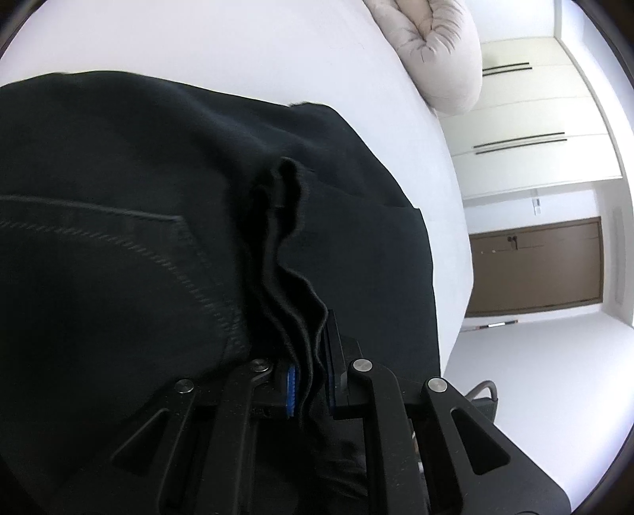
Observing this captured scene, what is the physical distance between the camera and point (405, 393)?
70 mm

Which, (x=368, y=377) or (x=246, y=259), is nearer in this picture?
(x=368, y=377)

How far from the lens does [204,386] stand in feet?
0.234

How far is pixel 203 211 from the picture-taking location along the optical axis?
0.097 m

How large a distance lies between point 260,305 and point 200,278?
2.8 centimetres

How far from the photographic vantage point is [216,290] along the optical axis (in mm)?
97

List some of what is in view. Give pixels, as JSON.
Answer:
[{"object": "white bed", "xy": [197, 47]}, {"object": "beige pillow", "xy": [440, 52]}, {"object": "stitched back pocket", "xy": [99, 258]}, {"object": "brown door", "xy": [534, 269]}]

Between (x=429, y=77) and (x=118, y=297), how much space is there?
109.9 centimetres

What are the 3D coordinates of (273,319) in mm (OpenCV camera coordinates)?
(-16, 24, 100)

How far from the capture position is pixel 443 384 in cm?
6.7

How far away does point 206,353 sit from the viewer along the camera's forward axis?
87mm

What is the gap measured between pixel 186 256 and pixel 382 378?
0.281ft

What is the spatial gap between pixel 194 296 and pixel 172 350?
0.024m

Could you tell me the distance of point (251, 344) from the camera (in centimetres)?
10.0

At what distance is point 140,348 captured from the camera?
0.070 metres

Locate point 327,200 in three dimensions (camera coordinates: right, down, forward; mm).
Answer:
(9, -38, 150)

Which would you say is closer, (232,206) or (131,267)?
(131,267)
